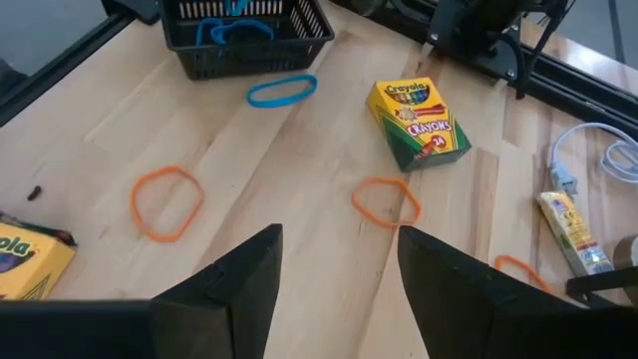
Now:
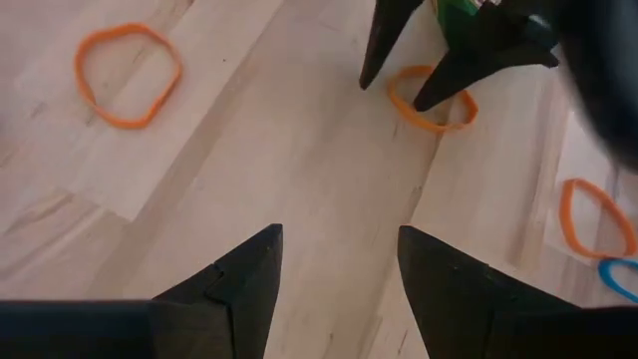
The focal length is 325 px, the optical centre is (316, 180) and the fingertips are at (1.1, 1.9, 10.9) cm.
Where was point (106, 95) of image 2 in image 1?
[150, 218]
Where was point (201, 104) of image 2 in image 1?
[217, 219]
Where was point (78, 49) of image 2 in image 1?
[132, 187]
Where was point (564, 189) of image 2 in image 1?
[495, 264]
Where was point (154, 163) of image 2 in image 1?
[183, 266]
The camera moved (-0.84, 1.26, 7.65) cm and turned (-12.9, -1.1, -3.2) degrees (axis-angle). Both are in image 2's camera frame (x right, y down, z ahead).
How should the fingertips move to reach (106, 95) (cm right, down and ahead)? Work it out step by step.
Same point in image 1: (150, 218)
Lens distortion: small
With the camera's turn undone = (150, 218) rotated by (12.9, 1.1, 3.2) degrees = (158, 135)
Parallax in x = 158 - 106 = 52 px
Pixels from centre = 158 - 316 = -158 px
Depth = (focal length * move right - pixels from centre * move ahead) / parallax = (325 * (-0.84) - (-158) * 7.65) / 52 = (-273 - (-1208.7)) / 52 = 935.7 / 52 = 18.0 cm
Right of the camera: about -11.8 cm
Down from the camera: about -4.8 cm
Offset = (right, down, depth) - fingertips = (-11.8, -4.8, 18.0) - (1.1, 1.9, 10.9) = (-12.9, -6.7, 7.1) cm
Between the fingers? no
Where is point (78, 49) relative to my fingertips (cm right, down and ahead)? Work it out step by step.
Same point in image 1: (132, 187)
Lens distortion: small
With the camera's turn undone = (132, 187) rotated by (12.9, 1.1, 3.2) degrees = (138, 103)
Parallax in x = 138 - 78 = 60 px
Pixels from centre = 138 - 316 = -178 px
Depth = (focal length * move right - pixels from centre * move ahead) / parallax = (325 * (-0.84) - (-178) * 7.65) / 60 = (-273 - (-1361.7)) / 60 = 1088.7 / 60 = 18.1 cm
Right of the camera: about -13.5 cm
Down from the camera: about -7.5 cm
Offset = (right, down, depth) - fingertips = (-13.5, -7.5, 18.1) - (1.1, 1.9, 10.9) = (-14.6, -9.4, 7.2) cm
Between the fingers? no
